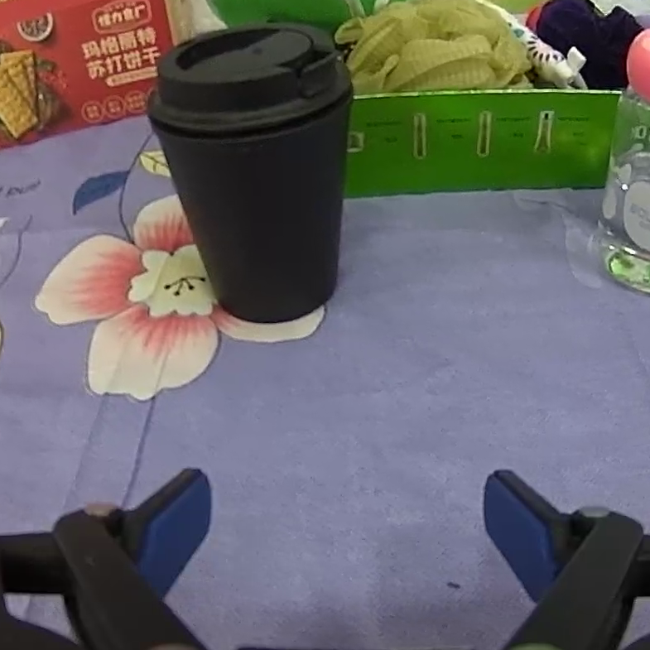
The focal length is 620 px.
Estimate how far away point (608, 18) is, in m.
0.32
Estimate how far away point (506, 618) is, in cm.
18.1
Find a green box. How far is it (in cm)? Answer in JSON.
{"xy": [472, 150], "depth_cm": 34.7}
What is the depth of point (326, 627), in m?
0.18
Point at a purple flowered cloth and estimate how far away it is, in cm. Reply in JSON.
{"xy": [381, 411], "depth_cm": 24.9}
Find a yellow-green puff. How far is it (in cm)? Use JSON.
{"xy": [435, 42], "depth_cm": 30.8}
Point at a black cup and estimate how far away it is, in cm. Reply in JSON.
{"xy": [257, 179], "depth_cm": 23.3}
